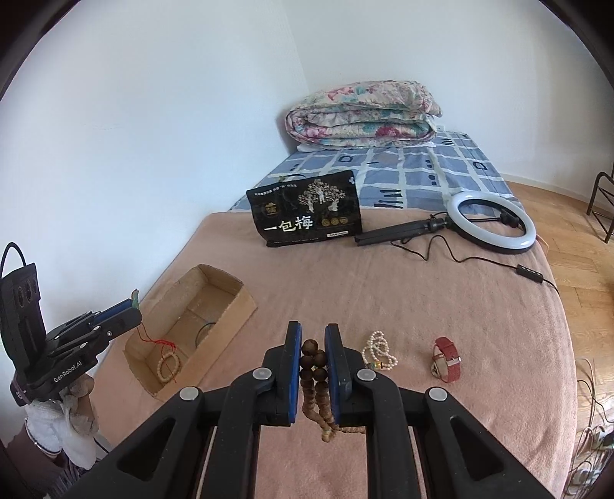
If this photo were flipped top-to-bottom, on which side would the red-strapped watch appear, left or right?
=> right
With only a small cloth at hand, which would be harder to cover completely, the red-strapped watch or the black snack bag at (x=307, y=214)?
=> the black snack bag
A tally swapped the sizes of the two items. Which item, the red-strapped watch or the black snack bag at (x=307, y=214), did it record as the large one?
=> the red-strapped watch
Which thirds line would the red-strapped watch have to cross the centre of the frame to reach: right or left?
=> left
